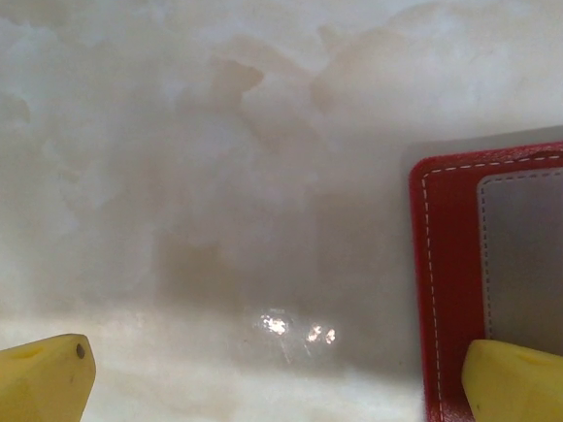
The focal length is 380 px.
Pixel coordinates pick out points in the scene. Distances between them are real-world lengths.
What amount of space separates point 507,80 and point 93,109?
4.10 inches

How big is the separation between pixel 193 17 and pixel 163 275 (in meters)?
0.07

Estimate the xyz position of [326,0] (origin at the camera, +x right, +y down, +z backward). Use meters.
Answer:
(0.010, -0.049, -0.089)

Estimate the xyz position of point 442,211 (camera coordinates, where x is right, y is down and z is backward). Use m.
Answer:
(0.039, 0.000, -0.093)

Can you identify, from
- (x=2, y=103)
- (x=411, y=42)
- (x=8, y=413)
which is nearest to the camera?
(x=8, y=413)

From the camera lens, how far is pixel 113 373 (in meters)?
0.12

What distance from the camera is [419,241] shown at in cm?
9.5

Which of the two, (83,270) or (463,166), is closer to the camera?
(463,166)

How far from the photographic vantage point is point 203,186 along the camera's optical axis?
10.3cm

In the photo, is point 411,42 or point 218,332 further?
point 218,332

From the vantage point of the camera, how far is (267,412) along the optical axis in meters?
0.11

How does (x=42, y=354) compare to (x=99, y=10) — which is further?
(x=99, y=10)

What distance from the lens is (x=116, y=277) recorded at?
4.46 inches

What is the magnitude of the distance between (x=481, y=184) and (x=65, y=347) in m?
0.10

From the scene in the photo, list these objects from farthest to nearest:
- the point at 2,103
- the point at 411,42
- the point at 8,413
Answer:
the point at 2,103 > the point at 411,42 > the point at 8,413

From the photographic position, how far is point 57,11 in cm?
10.1

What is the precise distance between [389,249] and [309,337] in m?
0.03

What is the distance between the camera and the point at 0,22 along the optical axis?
0.345 feet

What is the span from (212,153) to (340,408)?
80 mm

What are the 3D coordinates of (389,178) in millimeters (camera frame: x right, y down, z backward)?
(26, -8, -94)

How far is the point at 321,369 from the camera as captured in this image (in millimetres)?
107

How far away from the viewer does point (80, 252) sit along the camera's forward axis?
114 mm
